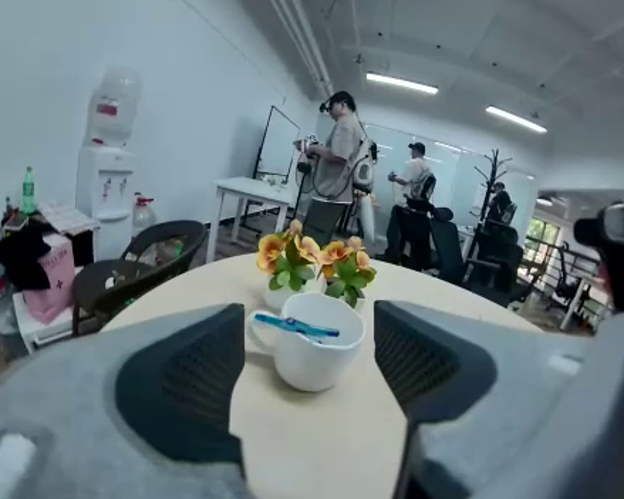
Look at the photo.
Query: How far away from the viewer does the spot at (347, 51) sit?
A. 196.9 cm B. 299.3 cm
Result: B
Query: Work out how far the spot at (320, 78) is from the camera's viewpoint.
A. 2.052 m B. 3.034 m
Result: B
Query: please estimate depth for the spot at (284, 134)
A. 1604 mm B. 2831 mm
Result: B
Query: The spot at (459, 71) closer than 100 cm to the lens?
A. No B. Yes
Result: A
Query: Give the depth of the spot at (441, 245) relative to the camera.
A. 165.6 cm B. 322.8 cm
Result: A
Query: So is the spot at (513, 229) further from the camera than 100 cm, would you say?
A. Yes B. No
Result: A
